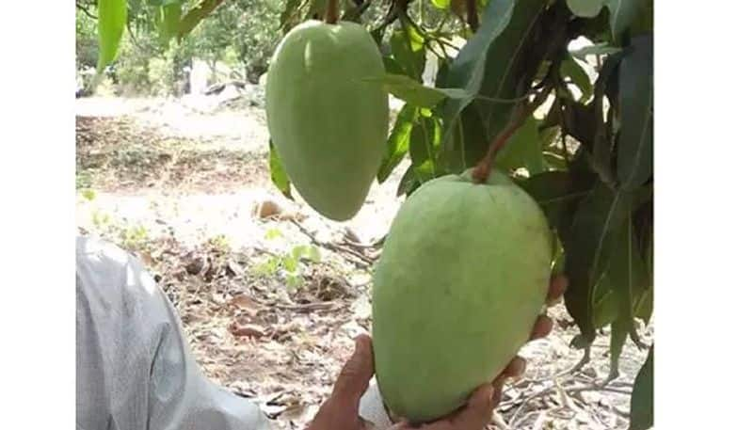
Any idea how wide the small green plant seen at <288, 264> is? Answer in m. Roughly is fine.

0.2 m.

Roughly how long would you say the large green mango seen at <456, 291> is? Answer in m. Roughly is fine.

0.2 m.

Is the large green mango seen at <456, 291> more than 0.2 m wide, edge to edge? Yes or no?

No.

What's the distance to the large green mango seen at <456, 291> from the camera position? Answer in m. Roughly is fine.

1.3 m.

